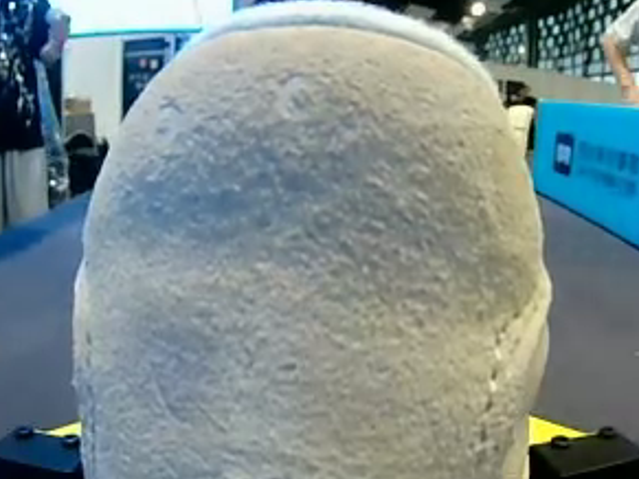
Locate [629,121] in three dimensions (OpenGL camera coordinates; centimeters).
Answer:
(32.8, 12.4, -39.9)

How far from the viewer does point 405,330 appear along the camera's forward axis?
46mm

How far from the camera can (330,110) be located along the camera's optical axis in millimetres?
45

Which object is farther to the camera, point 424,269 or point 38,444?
point 38,444

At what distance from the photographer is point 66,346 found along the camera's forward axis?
0.673ft

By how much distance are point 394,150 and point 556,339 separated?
0.745 feet

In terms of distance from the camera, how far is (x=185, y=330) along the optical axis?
4.7 centimetres

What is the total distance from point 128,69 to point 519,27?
558.8 centimetres

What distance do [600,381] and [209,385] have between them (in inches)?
8.19

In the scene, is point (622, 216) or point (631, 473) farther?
point (622, 216)

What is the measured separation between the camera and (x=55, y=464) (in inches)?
2.65

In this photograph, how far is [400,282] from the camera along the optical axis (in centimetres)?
4.6

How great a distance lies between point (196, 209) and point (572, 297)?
0.982 ft

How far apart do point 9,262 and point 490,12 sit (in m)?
7.424

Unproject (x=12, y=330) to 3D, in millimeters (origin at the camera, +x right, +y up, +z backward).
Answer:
(-170, -51, -212)

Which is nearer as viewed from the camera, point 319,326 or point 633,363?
point 319,326

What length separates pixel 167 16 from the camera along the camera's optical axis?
167.0cm

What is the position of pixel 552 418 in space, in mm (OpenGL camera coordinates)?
(96, -73, -163)

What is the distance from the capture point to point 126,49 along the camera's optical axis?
3.729 m

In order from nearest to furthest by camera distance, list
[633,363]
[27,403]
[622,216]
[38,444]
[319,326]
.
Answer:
[319,326] < [38,444] < [27,403] < [633,363] < [622,216]

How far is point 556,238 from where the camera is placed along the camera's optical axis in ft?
1.365

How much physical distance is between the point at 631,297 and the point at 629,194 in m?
0.187

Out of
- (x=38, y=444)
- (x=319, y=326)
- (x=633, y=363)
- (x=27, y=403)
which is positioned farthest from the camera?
(x=633, y=363)
